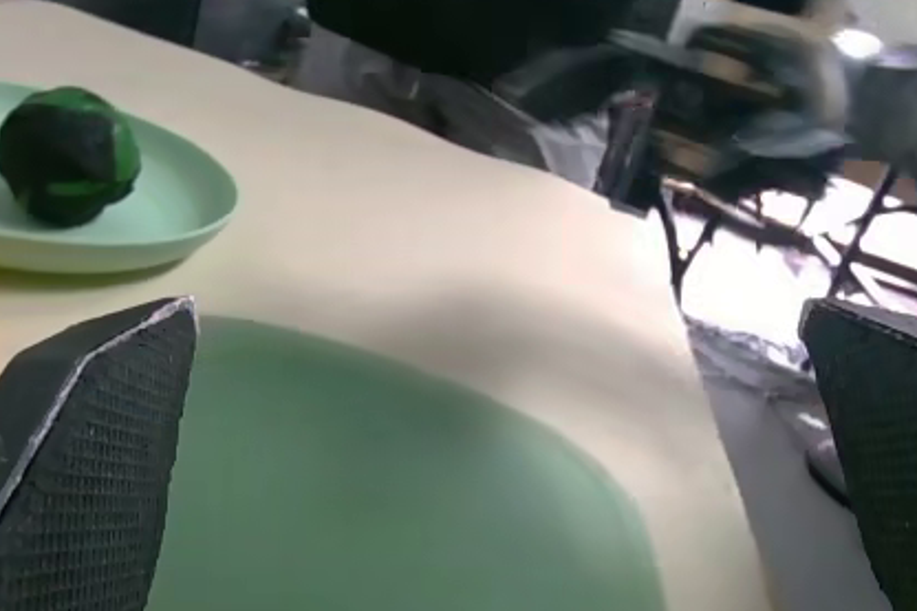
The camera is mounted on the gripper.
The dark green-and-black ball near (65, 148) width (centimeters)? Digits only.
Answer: 5.7
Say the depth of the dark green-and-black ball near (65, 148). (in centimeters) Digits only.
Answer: 36.9
